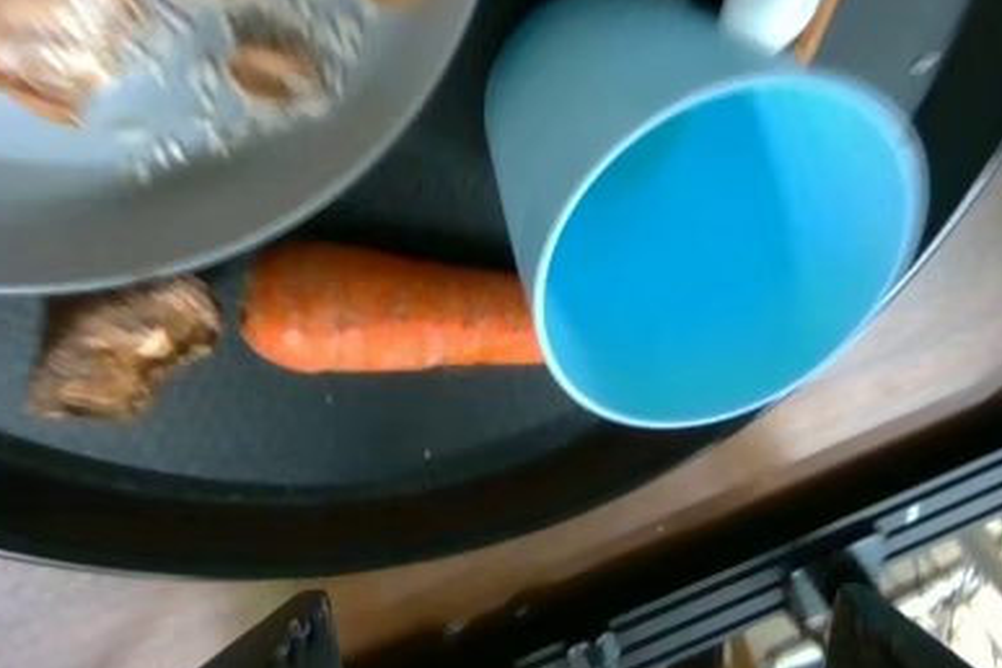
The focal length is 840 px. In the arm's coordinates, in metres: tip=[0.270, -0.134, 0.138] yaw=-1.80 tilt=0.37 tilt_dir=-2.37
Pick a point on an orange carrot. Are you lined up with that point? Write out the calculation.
Orange carrot: at (356, 309)
Spot straight below the gripper: (402, 123)
Gap right in the image ≈ -0.019 m
Gap up in the image ≈ -0.033 m
Image right, in the arm's axes = (cos(yaw), sin(yaw)) = (cos(-1.80), sin(-1.80)) = (-0.227, -0.974)
Image up, in the arm's axes = (-sin(yaw), cos(yaw)) = (0.974, -0.227)
Move = gap right × image right + gap up × image up = -0.019 × (-0.227, -0.974) + (-0.033) × (0.974, -0.227) = (-0.028, 0.026) m
Target = tip + move = (0.270, -0.134) + (-0.028, 0.026) = (0.242, -0.108) m
Length of the move = √((-0.028)² + 0.026²) = 0.038 m
Lined up (within 0.02 m)? 0.038 ≥ 0.02, so no
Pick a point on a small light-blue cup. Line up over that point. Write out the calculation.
Small light-blue cup: at (710, 174)
Spot straight below the gripper: (402, 123)
Gap right in the image ≈ 0.066 m
Gap up in the image ≈ -0.005 m
Image right, in the arm's axes = (cos(yaw), sin(yaw)) = (cos(-1.80), sin(-1.80)) = (-0.227, -0.974)
Image up, in the arm's axes = (-sin(yaw), cos(yaw)) = (0.974, -0.227)
Move = gap right × image right + gap up × image up = 0.066 × (-0.227, -0.974) + (-0.005) × (0.974, -0.227) = (-0.020, -0.063) m
Target = tip + move = (0.270, -0.134) + (-0.020, -0.063) = (0.250, -0.197) m
Length of the move = √((-0.020)² + (-0.063)²) = 0.066 m
Lined up before the move (within 0.02 m)? 0.066 ≥ 0.02, so no
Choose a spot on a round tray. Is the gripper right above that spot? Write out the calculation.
Round tray: at (286, 475)
Spot straight below the gripper: (402, 123)
Gap right in the image ≈ -0.050 m
Gap up in the image ≈ -0.113 m
Image right, in the arm's axes = (cos(yaw), sin(yaw)) = (cos(-1.80), sin(-1.80)) = (-0.227, -0.974)
Image up, in the arm's axes = (-sin(yaw), cos(yaw)) = (0.974, -0.227)
Move = gap right × image right + gap up × image up = -0.050 × (-0.227, -0.974) + (-0.113) × (0.974, -0.227) = (-0.099, 0.074) m
Target = tip + move = (0.270, -0.134) + (-0.099, 0.074) = (0.171, -0.060) m
Length of the move = √((-0.099)² + 0.074²) = 0.124 m
Lined up (within 0.02 m)? 0.124 ≥ 0.02, so no
